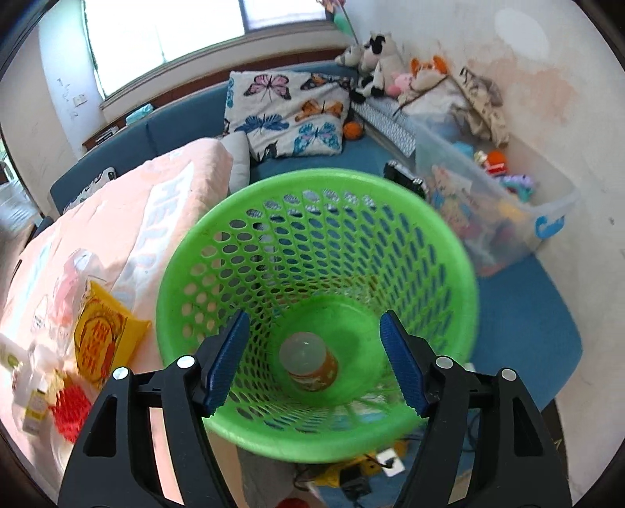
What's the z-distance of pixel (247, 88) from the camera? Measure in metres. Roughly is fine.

Maybe 0.87 m.

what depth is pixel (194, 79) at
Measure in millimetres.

1064 mm or so.

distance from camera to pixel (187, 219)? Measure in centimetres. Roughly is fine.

I'd say 27 cm.

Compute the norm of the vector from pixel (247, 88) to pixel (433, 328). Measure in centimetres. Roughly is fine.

My estimate is 113 cm.

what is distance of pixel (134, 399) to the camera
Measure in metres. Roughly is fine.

Approximately 0.05 m.

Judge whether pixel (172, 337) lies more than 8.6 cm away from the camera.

yep

